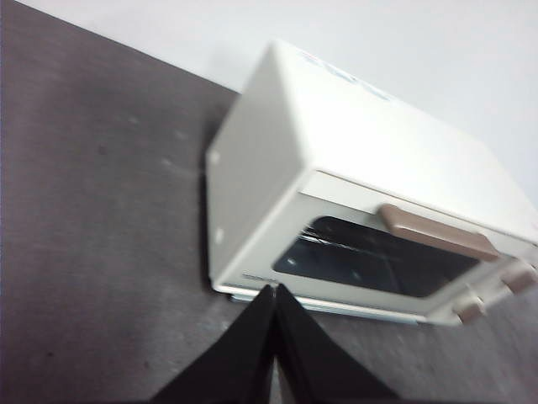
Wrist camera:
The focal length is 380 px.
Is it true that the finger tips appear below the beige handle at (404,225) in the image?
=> Yes.
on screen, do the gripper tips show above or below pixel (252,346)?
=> In the photo, the gripper tips are above pixel (252,346).
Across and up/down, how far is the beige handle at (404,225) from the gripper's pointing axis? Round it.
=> It's 10 cm right and 5 cm down in the gripper's frame.
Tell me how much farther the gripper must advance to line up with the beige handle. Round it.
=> That'd be 17 cm.
